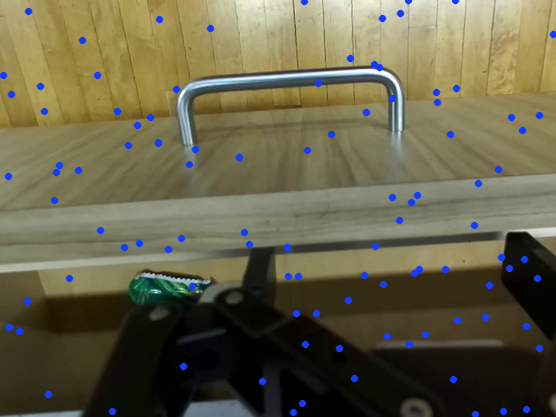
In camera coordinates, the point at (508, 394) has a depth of 80 mm.
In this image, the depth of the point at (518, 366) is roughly 87 mm.
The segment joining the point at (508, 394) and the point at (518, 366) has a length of 10 mm.
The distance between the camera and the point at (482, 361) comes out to 90 mm.
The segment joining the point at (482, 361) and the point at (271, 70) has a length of 843 mm.
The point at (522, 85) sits 862 mm from the camera.
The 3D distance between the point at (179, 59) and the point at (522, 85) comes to 715 mm.
